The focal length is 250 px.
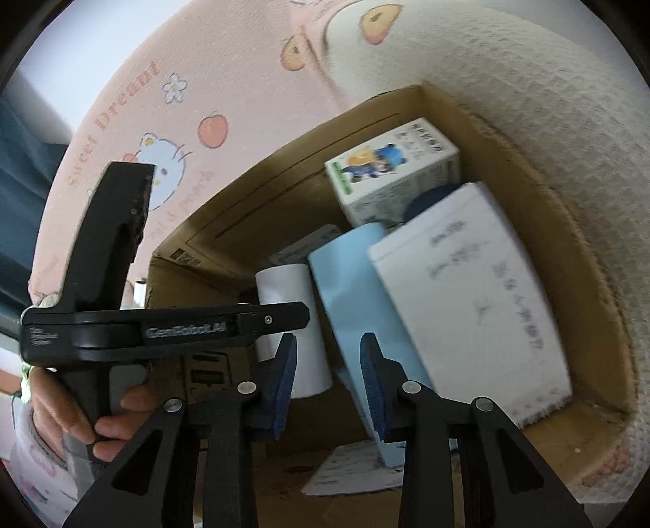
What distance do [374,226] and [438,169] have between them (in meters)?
0.057

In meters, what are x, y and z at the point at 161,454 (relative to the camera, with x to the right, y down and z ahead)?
(-0.046, 0.050, 0.044)

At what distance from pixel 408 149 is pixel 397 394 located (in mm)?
143

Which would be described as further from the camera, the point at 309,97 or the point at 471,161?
the point at 309,97

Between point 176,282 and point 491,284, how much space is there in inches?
11.00

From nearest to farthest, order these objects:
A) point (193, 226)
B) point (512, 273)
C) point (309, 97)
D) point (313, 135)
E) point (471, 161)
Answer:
point (512, 273)
point (471, 161)
point (313, 135)
point (193, 226)
point (309, 97)

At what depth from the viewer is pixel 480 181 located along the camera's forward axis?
0.118 metres

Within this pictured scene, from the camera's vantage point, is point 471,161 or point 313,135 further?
point 313,135

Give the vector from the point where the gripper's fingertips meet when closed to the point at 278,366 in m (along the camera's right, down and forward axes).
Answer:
(-0.019, -0.001, -0.037)

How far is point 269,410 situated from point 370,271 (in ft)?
0.333

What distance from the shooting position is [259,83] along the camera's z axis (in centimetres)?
33.0

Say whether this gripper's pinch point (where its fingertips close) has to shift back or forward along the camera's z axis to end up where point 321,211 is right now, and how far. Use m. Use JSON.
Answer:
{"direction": "forward", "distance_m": 0.086}

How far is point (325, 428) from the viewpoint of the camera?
0.250m

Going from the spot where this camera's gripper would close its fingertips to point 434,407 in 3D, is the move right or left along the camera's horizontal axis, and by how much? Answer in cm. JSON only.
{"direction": "right", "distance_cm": 3.3}

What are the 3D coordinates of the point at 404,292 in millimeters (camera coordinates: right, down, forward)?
(42, 9, 126)

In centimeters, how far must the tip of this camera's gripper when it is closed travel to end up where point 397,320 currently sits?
4.2

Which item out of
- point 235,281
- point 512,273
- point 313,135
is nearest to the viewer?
point 512,273

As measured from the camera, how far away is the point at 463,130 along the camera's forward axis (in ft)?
0.368

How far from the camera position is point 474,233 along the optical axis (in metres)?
0.107

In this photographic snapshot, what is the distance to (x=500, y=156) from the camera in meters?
0.093

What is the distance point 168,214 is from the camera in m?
0.468

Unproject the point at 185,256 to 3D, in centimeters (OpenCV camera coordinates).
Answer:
(-14.4, -1.9, 23.0)

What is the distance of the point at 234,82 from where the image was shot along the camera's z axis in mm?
320

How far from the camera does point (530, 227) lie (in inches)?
3.54

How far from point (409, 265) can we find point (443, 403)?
0.243 feet

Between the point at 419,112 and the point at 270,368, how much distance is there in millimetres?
186

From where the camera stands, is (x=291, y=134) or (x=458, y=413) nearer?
(x=458, y=413)
